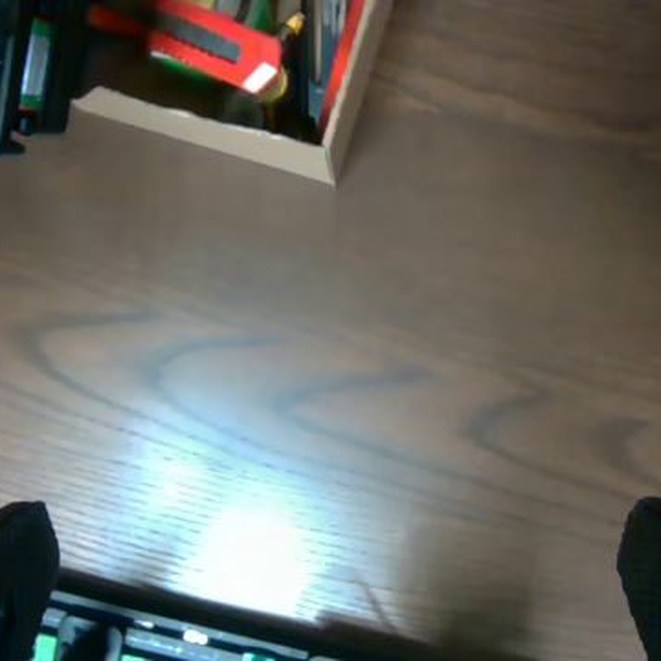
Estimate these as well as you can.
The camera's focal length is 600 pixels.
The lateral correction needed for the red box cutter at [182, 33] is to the left.
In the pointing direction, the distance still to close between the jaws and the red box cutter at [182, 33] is 205 millimetres.
